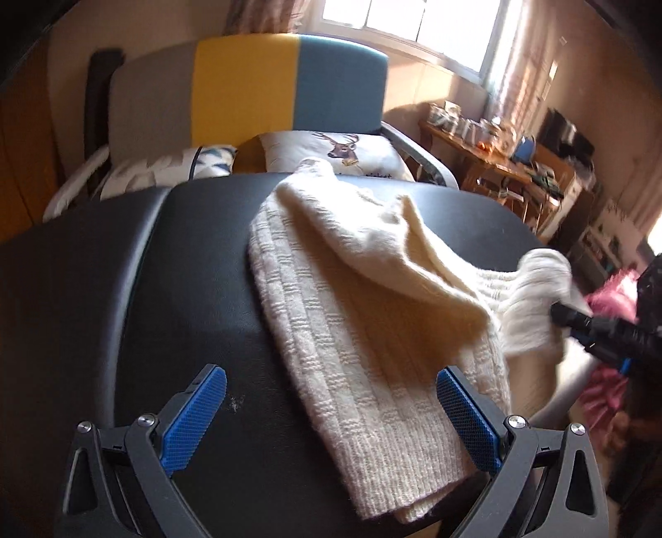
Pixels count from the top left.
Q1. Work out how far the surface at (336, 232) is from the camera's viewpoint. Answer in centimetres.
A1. 24.6 centimetres

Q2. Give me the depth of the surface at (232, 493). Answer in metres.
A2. 0.137 metres

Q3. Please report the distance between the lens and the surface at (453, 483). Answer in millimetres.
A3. 145 millimetres

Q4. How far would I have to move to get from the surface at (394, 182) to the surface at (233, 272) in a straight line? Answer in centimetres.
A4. 41.5 centimetres

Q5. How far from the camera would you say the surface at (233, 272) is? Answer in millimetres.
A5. 276 millimetres

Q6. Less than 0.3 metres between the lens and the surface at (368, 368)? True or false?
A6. True

